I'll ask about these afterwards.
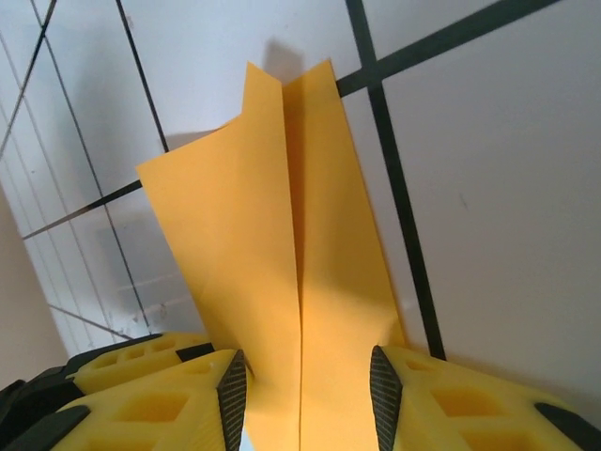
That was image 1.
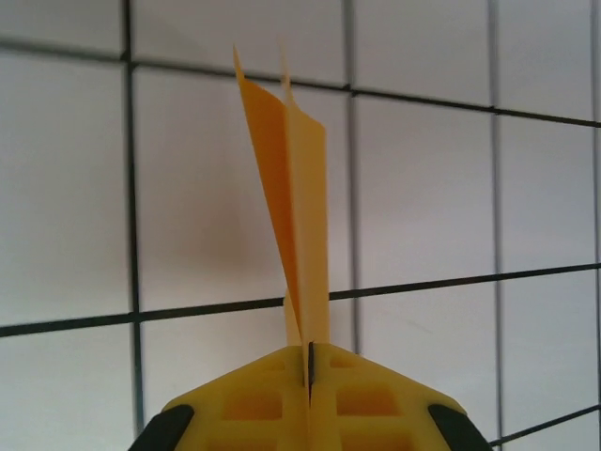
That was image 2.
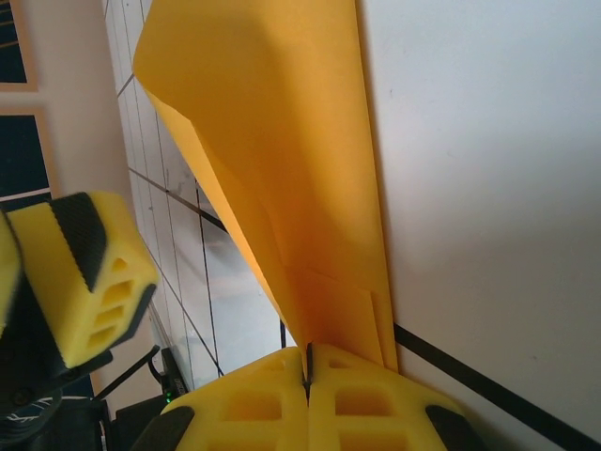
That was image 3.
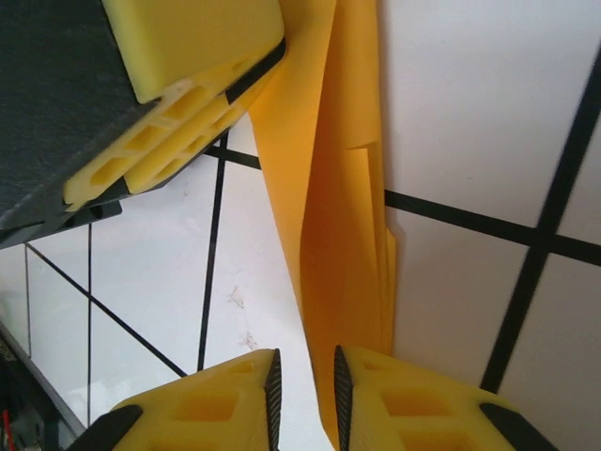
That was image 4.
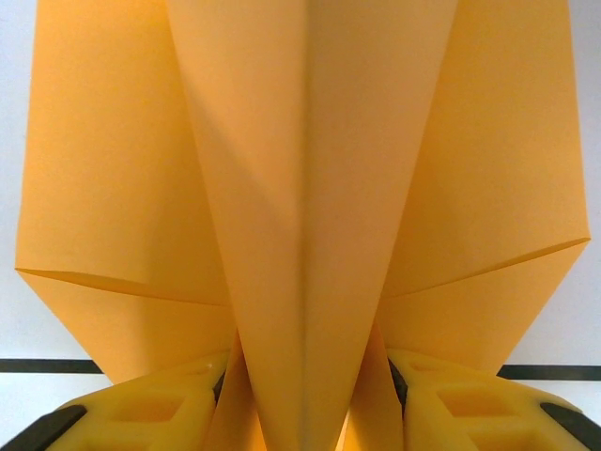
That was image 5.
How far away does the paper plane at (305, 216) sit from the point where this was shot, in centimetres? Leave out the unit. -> 6.1
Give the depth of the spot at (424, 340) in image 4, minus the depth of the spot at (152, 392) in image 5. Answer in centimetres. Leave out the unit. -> 2.5
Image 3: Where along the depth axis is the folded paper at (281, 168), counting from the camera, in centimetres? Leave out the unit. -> 8.8
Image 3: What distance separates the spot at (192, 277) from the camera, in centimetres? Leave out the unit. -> 25.6
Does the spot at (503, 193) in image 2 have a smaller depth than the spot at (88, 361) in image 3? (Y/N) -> N.
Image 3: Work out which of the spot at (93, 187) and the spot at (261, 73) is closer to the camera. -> spot at (261, 73)
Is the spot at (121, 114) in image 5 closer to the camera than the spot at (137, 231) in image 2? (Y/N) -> Y.
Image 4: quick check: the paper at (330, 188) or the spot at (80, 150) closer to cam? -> spot at (80, 150)
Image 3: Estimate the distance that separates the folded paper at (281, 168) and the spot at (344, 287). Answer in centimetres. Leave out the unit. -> 3.1
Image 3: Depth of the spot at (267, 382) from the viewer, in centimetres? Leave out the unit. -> 7.1
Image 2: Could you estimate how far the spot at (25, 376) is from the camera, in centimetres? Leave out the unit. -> 13.2
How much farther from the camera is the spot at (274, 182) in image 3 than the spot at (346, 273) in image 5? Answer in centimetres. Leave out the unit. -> 2.3
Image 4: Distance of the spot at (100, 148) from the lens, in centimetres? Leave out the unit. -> 6.7
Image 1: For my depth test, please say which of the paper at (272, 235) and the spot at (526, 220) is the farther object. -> paper at (272, 235)
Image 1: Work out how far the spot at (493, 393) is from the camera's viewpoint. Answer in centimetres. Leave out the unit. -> 6.6
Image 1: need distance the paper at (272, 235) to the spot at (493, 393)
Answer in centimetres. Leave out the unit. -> 7.1
